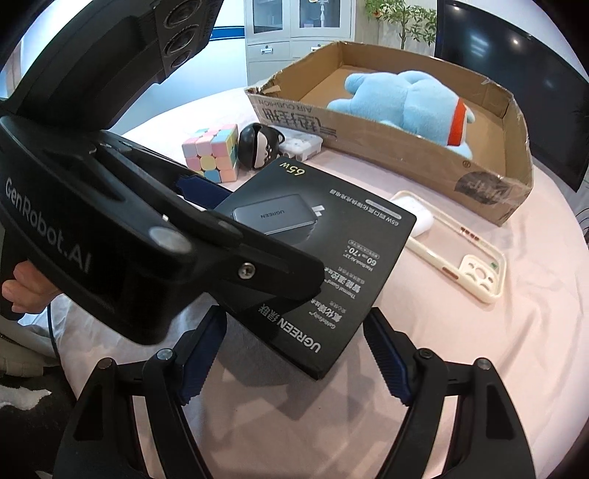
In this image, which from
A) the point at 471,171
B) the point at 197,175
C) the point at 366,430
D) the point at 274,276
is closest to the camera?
the point at 274,276

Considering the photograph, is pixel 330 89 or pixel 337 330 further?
pixel 330 89

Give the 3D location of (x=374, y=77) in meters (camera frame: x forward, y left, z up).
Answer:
(0.249, -0.120, 0.244)

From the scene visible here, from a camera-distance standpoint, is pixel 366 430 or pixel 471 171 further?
pixel 471 171

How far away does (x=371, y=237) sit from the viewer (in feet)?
0.352

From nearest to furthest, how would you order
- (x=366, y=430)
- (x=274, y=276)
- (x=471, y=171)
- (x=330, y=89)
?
(x=274, y=276) < (x=366, y=430) < (x=471, y=171) < (x=330, y=89)

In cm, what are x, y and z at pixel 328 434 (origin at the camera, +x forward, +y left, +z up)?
(9.2, -2.0, -10.6)

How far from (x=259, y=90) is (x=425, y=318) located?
1.233 feet

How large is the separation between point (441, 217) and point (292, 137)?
0.215m

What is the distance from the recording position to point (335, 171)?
26.6 centimetres

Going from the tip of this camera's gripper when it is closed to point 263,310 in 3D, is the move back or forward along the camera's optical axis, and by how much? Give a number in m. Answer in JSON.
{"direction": "back", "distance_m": 0.036}

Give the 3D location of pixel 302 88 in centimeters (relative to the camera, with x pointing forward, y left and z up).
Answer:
(37.5, -1.9, 31.1)

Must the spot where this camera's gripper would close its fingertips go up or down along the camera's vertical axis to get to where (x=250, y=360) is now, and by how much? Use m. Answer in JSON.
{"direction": "down", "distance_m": 0.035}

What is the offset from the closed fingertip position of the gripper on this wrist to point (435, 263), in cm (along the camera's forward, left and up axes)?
(4.0, -12.4, 2.0)

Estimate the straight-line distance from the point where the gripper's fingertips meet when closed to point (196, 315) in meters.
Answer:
0.071

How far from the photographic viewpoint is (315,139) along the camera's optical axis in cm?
28.3

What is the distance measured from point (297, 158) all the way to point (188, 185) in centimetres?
17.9

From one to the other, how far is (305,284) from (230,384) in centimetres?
8.6

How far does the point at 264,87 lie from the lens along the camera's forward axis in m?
0.307

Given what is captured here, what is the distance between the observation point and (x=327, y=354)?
83 mm

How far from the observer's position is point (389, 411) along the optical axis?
0.321 ft

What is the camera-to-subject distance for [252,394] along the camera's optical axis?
11.0 cm

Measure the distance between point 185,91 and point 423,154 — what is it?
1592 mm

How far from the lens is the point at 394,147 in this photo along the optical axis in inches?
9.07

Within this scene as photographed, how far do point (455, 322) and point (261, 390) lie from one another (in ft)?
0.484

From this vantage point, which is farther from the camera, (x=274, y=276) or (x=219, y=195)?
(x=219, y=195)

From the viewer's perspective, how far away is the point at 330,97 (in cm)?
36.9
